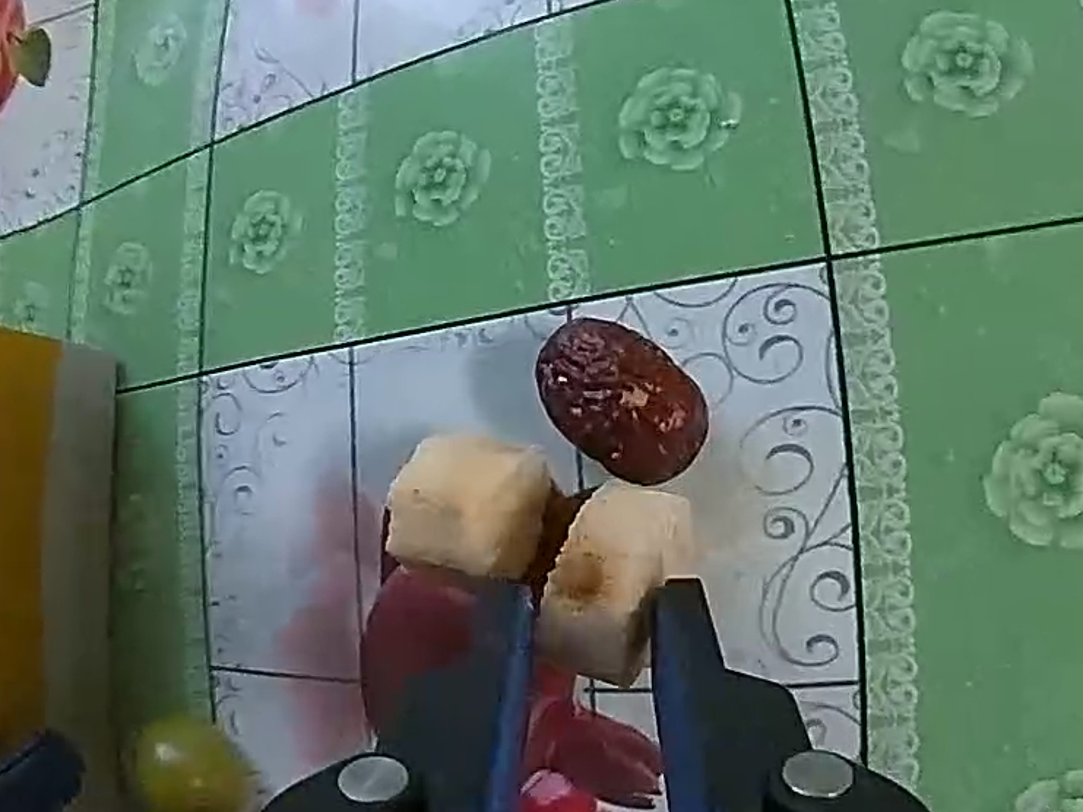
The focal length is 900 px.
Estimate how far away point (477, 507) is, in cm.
13.5
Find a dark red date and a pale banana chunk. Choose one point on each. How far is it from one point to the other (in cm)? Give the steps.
Dark red date: at (614, 393), depth: about 13.8 cm
Pale banana chunk: at (614, 570), depth: about 12.0 cm
Offset in the image plane: about 2.4 cm
Depth offset = 13.8 - 12.0 = 1.8 cm
Distance = sqrt(offset in the image plane^2 + depth offset^2) = sqrt(2.4^2 + 1.8^2) = 3.0 cm
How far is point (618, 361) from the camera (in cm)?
14.0
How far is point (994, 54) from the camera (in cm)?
13.3
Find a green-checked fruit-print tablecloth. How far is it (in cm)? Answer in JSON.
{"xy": [998, 100], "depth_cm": 13.2}
